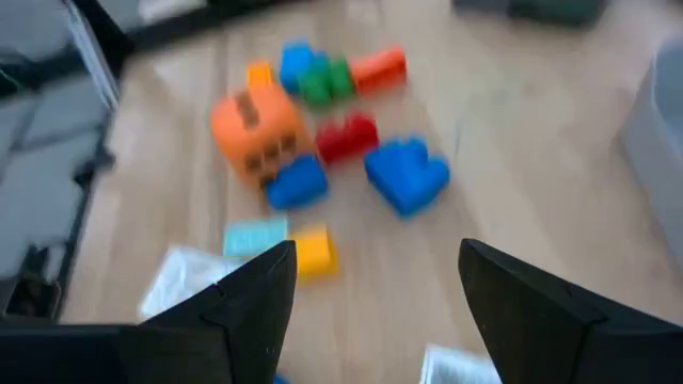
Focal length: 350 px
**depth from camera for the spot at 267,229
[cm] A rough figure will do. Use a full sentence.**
From the lens, the spot at 267,229 is about 33 cm away.

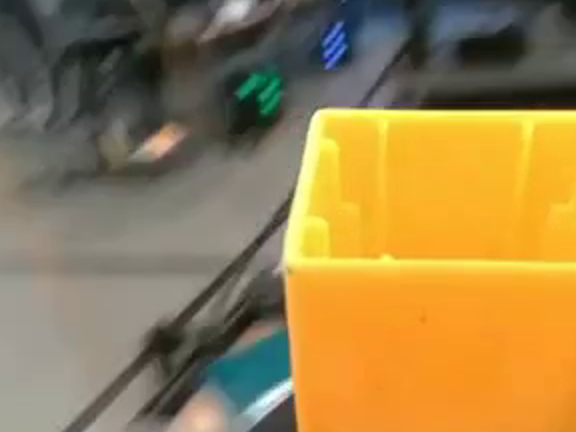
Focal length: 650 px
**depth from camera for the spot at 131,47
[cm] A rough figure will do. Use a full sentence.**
From the lens, the spot at 131,47 is about 482 cm away.

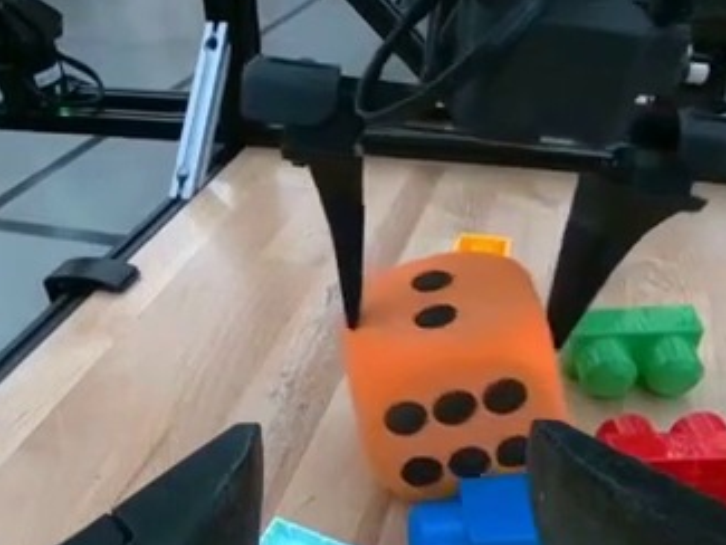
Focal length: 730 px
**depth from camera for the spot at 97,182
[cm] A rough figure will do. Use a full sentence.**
From the lens, the spot at 97,182 is about 259 cm away.

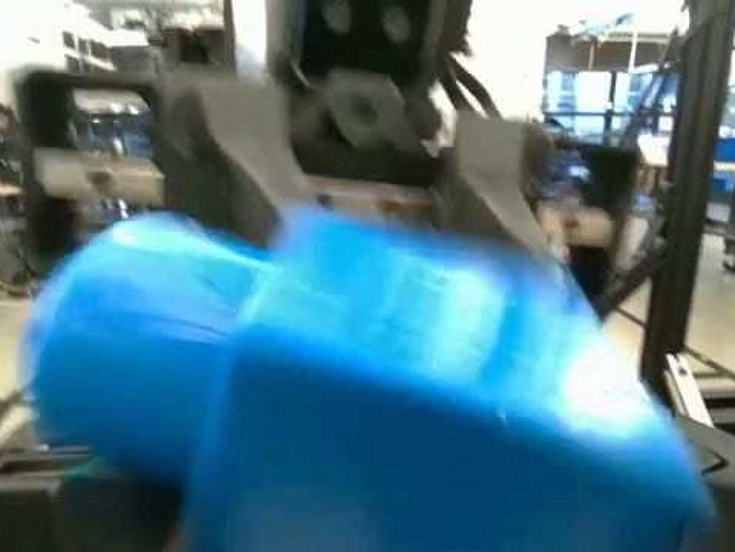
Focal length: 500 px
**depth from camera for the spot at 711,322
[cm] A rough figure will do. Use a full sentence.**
From the lens, the spot at 711,322 is about 306 cm away.

